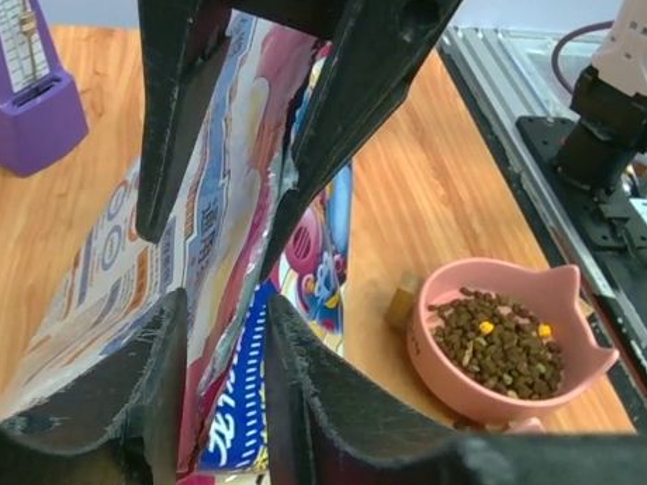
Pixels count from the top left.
Question: camera to the point at (148, 179) distance pls
Reply in plain English.
Answer: The scene depth at the point at (148, 179) is 15.4 centimeters.

Question: Need the closer of the point at (459, 142) and the point at (553, 23) to the camera. Reply in plain English.
Answer: Comparing the point at (459, 142) with the point at (553, 23), the nearer to the camera is the point at (459, 142).

Question: Report the depth value at the point at (552, 232). Reply in plain English.
Answer: Relative to the camera, the point at (552, 232) sits at a depth of 63.3 centimeters.

Question: Could you estimate how far the point at (51, 99) is from the camera? Reply in plain English.
Answer: From where the picture was taken, the point at (51, 99) is about 51.9 centimeters away.

